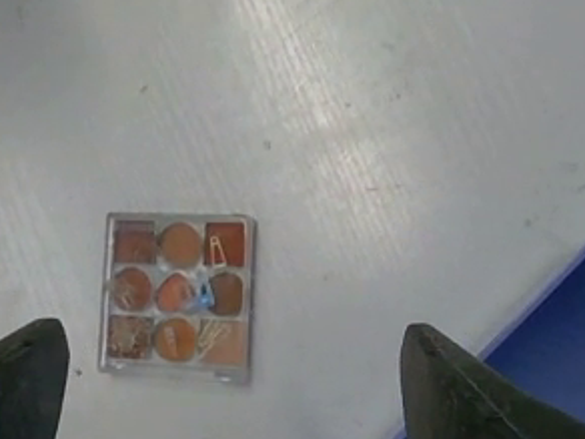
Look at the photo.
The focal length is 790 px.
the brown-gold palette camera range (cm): 34.4
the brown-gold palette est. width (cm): 6.7
